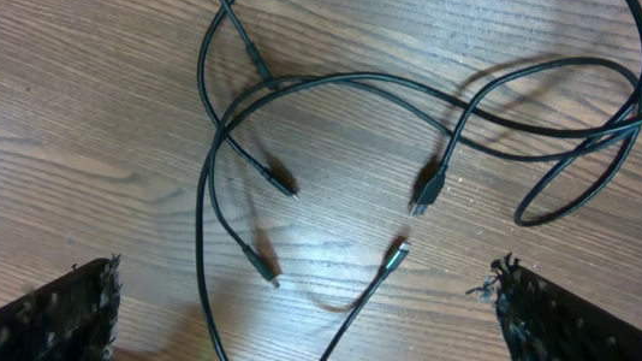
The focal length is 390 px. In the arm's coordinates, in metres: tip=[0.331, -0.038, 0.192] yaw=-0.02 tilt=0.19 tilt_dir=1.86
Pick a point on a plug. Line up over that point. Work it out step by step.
Plug: pixel (427, 191)
Where the gripper would land: (328, 117)
Offset right in the picture ≈ 0.075 m
Offset up in the picture ≈ -0.054 m
Picture right, in the arm's axes = (cos(yaw), sin(yaw)) = (cos(-0.02), sin(-0.02)) = (1.000, -0.020)
Picture up, in the arm's axes = (-sin(yaw), cos(yaw)) = (0.020, 1.000)
Move = offset right * picture right + offset up * picture up = 0.075 * (1.000, -0.020) + (-0.054) * (0.020, 1.000) = (0.074, -0.056) m
New position = tip + move = (0.331, -0.038) + (0.074, -0.056) = (0.405, -0.094) m
Distance to move = sqrt(0.074^2 + (-0.056)^2) = 0.093 m
Lined up before the move (within 0.02 m)? 0.093 >= 0.02, so no
